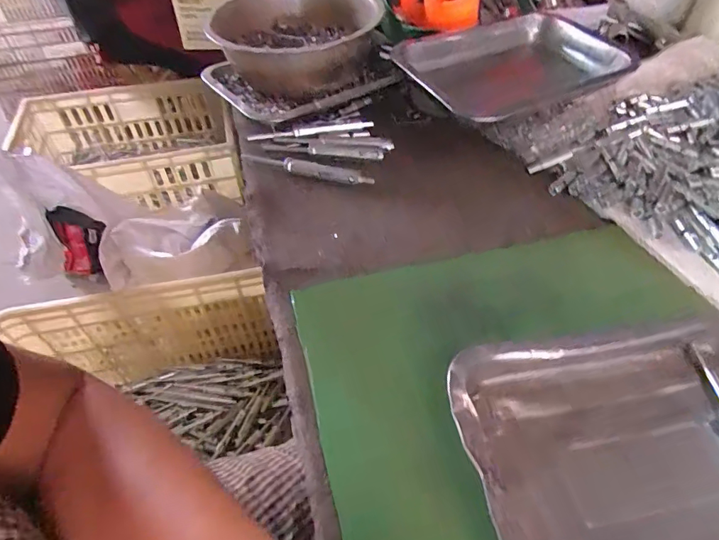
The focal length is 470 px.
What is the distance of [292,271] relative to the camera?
452mm

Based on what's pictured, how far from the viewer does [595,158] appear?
0.530 meters

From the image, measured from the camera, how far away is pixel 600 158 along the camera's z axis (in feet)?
1.737

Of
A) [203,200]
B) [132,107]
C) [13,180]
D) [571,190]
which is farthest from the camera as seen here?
[132,107]

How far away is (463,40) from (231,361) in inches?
28.71

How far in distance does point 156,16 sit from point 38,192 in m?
0.607

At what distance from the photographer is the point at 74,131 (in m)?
1.278

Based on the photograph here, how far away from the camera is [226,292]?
0.845 m

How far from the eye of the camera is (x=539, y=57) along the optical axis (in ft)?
2.081

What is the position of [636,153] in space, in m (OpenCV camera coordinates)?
(0.311, -0.131, 0.524)

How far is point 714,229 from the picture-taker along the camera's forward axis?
453 millimetres

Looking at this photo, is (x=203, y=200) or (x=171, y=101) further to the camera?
(x=171, y=101)

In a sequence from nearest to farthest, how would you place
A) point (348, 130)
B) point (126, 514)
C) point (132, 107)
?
1. point (126, 514)
2. point (348, 130)
3. point (132, 107)

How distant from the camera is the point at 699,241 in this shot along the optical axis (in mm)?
448

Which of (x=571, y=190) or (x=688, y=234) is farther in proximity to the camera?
(x=571, y=190)

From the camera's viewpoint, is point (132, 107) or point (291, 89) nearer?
point (291, 89)

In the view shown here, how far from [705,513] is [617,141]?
40.1 cm

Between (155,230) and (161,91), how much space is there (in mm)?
458

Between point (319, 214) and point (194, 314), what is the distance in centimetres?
51.6

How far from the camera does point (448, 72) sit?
2.031 ft

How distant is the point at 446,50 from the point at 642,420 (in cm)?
47.6

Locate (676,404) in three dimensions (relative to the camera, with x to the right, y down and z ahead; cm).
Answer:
(23.8, 10.1, 35.1)

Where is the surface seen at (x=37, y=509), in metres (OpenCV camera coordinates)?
(-0.171, 0.128, 0.255)
